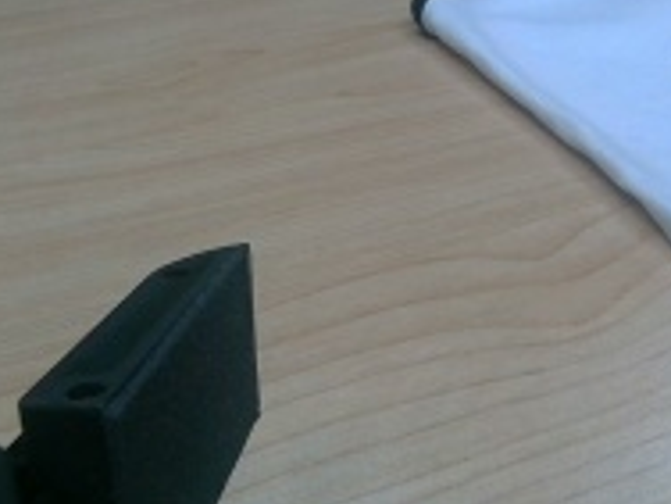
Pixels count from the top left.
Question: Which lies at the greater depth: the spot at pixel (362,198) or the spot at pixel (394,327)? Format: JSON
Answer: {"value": "spot at pixel (362,198)"}

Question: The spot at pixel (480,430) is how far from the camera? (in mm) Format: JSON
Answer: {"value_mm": 156}

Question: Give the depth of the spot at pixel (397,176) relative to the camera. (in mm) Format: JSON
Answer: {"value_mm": 232}

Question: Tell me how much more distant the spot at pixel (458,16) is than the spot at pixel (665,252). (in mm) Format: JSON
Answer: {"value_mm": 108}

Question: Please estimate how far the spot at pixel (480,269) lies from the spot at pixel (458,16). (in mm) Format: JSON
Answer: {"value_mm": 144}

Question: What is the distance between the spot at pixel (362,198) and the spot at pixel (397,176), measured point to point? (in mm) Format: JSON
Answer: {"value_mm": 15}

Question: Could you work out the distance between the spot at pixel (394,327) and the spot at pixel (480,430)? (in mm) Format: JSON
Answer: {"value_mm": 36}

